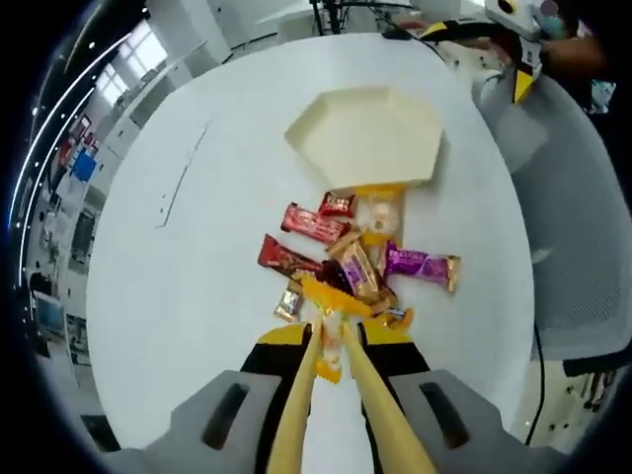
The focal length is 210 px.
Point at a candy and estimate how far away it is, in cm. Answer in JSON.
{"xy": [323, 229], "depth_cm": 22.3}
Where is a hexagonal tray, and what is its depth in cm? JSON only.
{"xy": [362, 135], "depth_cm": 27.2}
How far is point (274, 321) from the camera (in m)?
0.212
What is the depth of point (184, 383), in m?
0.194
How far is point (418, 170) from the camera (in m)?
0.238
